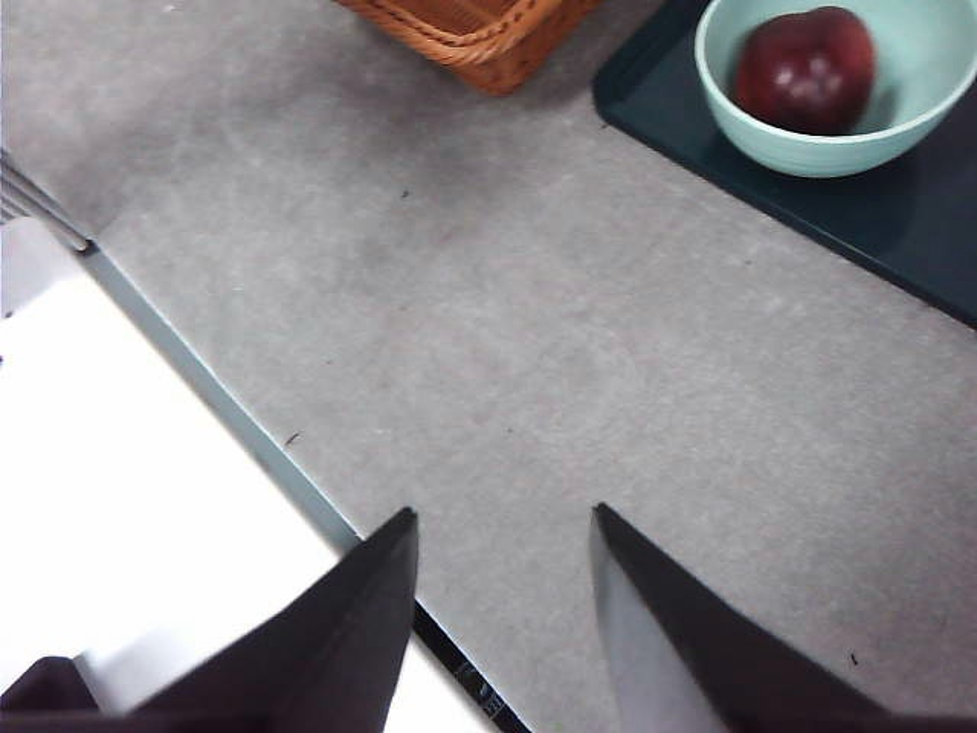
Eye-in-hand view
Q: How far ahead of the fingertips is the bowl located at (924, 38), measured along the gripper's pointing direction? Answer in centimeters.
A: About 25 centimeters along the axis.
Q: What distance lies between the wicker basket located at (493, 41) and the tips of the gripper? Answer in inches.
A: 12 inches.
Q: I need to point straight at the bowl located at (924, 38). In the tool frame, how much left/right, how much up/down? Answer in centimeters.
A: Move 20 centimeters right and 10 centimeters up.
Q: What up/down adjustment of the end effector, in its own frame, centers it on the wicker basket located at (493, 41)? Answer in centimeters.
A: Move 10 centimeters up.
